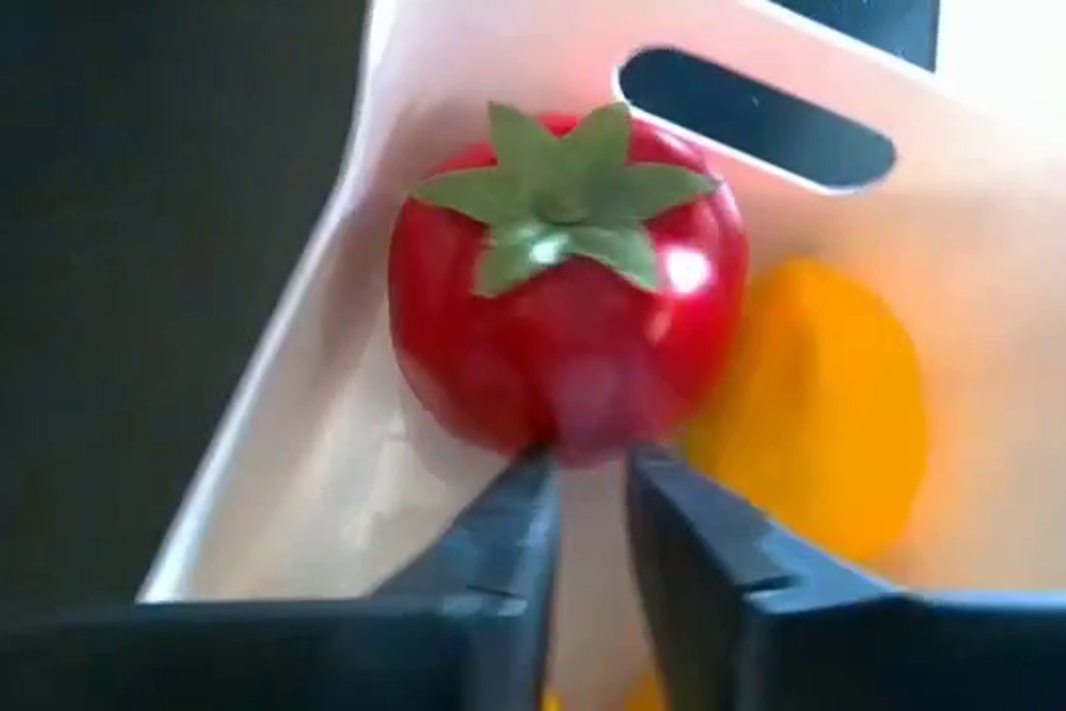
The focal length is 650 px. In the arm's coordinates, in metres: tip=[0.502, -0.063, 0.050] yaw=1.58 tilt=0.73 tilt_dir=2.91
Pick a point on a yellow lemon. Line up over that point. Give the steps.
Yellow lemon: pixel (816, 417)
Spot straight below the gripper: (599, 466)
Error right in the picture ~ 0.050 m
Error up in the picture ~ 0.014 m
Picture right, in the arm's axes = (cos(yaw), sin(yaw)) = (cos(1.58), sin(1.58)) = (-0.009, 1.000)
Picture up, in the arm's axes = (-sin(yaw), cos(yaw)) = (-1.000, -0.009)
Move = error right * picture right + error up * picture up = 0.050 * (-0.009, 1.000) + 0.014 * (-1.000, -0.009) = (-0.014, 0.050) m
Target = tip + move = (0.502, -0.063) + (-0.014, 0.050) = (0.488, -0.013) m
Length of the move = sqrt((-0.014)**2 + 0.050**2) = 0.052 m
Lined up before the move (within 0.02 m)? 0.052 >= 0.02, so no
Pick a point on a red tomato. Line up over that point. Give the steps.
Red tomato: pixel (569, 279)
Spot straight below the gripper: (599, 466)
Error right in the picture ~ -0.009 m
Error up in the picture ~ 0.027 m
Picture right, in the arm's axes = (cos(yaw), sin(yaw)) = (cos(1.58), sin(1.58)) = (-0.009, 1.000)
Picture up, in the arm's axes = (-sin(yaw), cos(yaw)) = (-1.000, -0.009)
Move = error right * picture right + error up * picture up = -0.009 * (-0.009, 1.000) + 0.027 * (-1.000, -0.009) = (-0.027, -0.009) m
Target = tip + move = (0.502, -0.063) + (-0.027, -0.009) = (0.475, -0.072) m
Length of the move = sqrt((-0.027)**2 + (-0.009)**2) = 0.028 m
Lined up before the move (within 0.02 m)? 0.028 >= 0.02, so no
